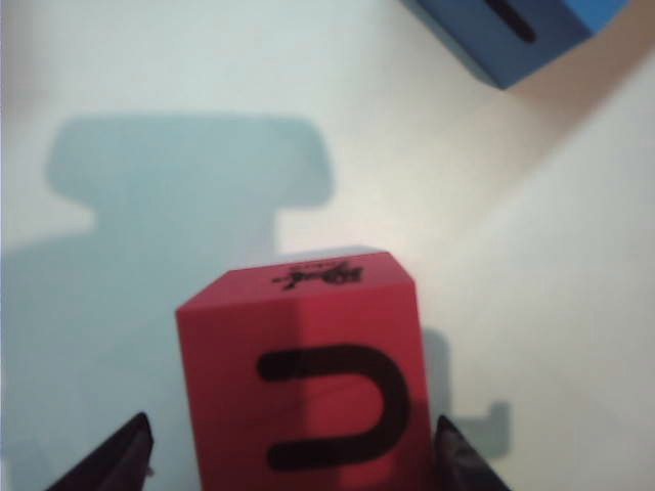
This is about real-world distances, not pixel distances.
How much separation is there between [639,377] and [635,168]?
0.222ft

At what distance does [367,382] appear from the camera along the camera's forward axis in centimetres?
9.9

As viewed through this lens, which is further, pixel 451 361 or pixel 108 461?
pixel 451 361

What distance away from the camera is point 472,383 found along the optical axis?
0.151m

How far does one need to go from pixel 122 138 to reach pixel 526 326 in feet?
0.457

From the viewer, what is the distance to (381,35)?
139mm

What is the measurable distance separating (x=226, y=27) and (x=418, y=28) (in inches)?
2.24

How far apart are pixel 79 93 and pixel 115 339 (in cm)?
7.6

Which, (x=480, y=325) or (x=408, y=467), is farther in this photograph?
(x=480, y=325)

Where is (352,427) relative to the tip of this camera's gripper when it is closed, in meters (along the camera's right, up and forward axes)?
(0.013, -0.001, 0.004)

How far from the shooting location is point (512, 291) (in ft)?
0.486

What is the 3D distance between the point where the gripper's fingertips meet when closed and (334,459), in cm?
1.3

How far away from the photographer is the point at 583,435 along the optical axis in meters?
0.154

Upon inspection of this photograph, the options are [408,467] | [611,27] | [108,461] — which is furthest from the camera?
[611,27]

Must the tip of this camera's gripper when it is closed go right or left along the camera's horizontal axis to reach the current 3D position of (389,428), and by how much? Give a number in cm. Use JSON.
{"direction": "right", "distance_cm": 2.1}

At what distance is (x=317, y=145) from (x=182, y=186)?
0.143 feet

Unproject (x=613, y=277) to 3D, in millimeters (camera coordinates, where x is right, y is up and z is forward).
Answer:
(88, -10, 148)

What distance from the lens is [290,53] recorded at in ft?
0.458

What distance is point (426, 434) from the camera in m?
0.100

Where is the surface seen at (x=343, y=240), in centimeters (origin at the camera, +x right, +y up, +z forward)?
(0.2, 0.2, 14.6)

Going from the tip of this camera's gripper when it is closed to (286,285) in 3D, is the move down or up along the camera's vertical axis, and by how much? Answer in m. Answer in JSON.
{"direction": "up", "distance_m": 0.029}

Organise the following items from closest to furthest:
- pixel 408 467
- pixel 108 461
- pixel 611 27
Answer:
pixel 108 461
pixel 408 467
pixel 611 27

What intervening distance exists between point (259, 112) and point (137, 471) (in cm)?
10.0

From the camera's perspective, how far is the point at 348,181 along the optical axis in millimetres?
144

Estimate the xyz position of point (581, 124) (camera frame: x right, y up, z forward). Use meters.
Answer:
(0.075, 0.037, 0.142)

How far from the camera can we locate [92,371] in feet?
0.493

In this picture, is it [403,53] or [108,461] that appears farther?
[403,53]
